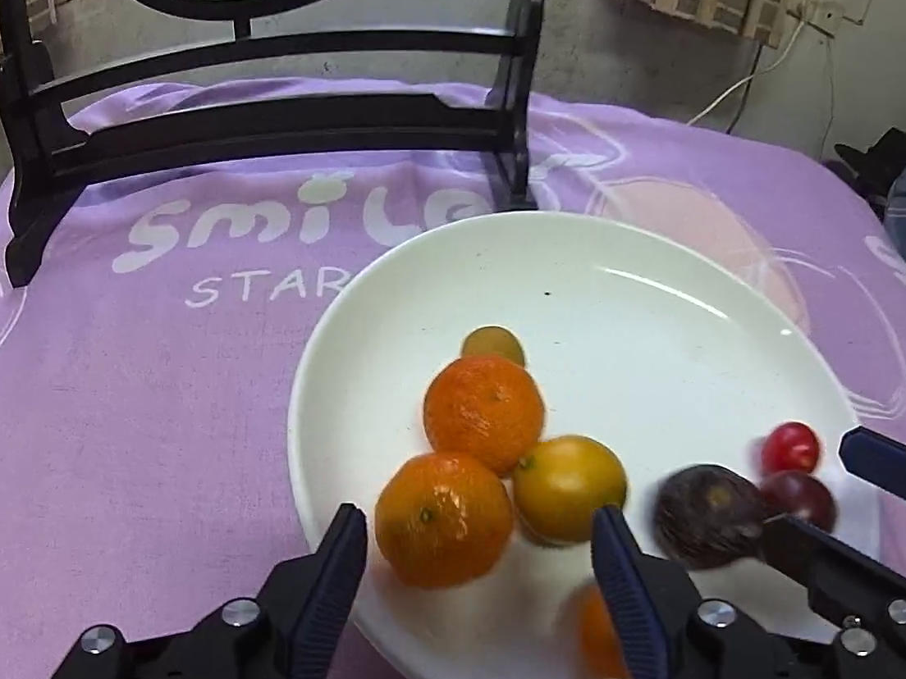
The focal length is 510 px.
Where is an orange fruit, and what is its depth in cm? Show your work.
Location: (441, 512)
Opposite edges: (426, 454), (458, 584)
Size in pixels = √((458 - 426)² + (584 - 454)²) = 134 px
Physical size ≈ 4.1 cm
Depth = focal length · physical size / size in pixels = 510 · 4.1 / 134 = 15.6 cm
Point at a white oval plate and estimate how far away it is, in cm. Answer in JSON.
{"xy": [660, 357], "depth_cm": 24.3}
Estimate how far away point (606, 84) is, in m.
0.846
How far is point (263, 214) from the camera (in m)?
0.272
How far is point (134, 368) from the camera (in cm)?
19.8
